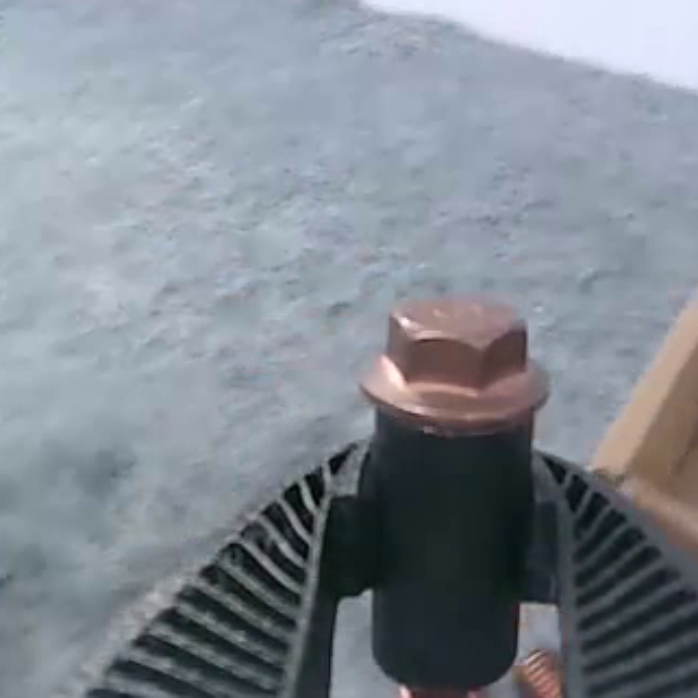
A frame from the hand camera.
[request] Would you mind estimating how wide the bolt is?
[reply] Just about 1.9 cm.
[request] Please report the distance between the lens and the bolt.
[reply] It's about 11.0 cm away.
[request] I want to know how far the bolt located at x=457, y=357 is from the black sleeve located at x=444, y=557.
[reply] 2.5 cm
